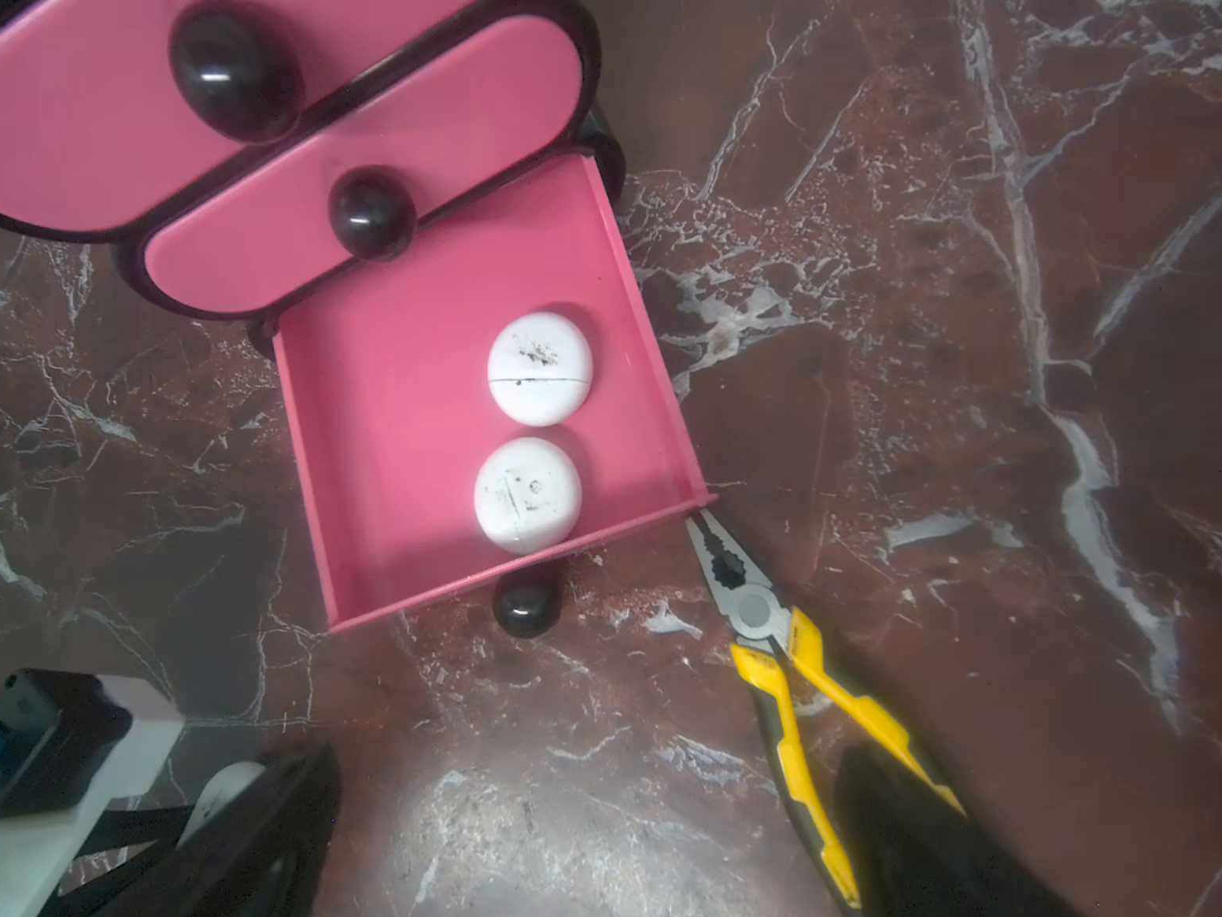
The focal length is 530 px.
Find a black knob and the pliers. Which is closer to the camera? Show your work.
Black knob: pixel (372, 211), depth ~ 18.8 cm
Pliers: pixel (777, 634), depth ~ 21.3 cm
Compare the depths: 18.8 < 21.3
Closer to the camera: black knob
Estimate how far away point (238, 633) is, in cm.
28.8
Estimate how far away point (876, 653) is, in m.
0.218
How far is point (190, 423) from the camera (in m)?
0.321
